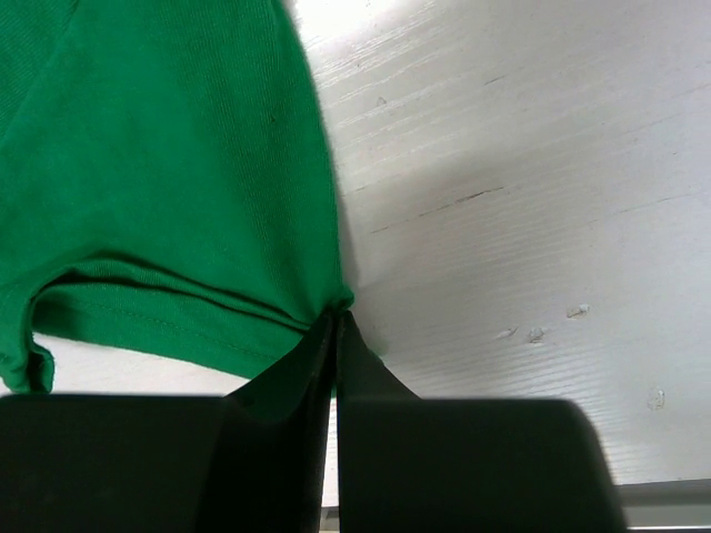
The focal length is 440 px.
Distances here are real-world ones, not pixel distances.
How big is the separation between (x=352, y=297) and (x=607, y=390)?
94mm

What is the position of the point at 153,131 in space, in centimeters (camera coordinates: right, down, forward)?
(-5.2, -3.7, 11.2)

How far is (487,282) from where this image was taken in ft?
0.419

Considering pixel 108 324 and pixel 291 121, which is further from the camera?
pixel 108 324

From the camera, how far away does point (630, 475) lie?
0.574ft

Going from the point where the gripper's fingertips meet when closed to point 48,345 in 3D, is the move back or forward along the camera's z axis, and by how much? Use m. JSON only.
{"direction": "forward", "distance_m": 0.031}

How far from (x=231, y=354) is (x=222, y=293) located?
29mm

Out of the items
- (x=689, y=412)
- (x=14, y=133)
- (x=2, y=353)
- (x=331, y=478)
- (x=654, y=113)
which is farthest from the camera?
(x=2, y=353)

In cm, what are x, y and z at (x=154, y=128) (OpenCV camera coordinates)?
(-5.2, -3.7, 11.1)

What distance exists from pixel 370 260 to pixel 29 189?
4.01 inches

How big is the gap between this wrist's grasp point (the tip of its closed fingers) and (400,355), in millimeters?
25

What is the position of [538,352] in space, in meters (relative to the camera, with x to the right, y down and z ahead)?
(0.060, 0.026, 0.142)

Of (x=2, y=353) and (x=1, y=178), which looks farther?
(x=2, y=353)

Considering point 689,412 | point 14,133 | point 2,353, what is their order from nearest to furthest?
point 14,133, point 689,412, point 2,353

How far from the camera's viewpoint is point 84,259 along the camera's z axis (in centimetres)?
14.0

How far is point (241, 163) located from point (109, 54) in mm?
38

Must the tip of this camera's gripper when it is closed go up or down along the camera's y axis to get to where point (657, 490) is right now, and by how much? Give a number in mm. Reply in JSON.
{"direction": "down", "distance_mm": 74}

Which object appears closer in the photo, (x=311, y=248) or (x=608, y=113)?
(x=608, y=113)

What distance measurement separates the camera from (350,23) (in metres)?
0.092

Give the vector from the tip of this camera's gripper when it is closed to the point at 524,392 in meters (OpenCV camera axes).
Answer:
(0.067, 0.026, 0.006)

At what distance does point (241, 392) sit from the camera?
82 millimetres

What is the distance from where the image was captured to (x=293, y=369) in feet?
0.311

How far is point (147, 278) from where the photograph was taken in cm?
14.2

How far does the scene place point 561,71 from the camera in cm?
9.2

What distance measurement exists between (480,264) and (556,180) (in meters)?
0.030

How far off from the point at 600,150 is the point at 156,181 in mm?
114

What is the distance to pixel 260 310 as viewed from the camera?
0.466 feet
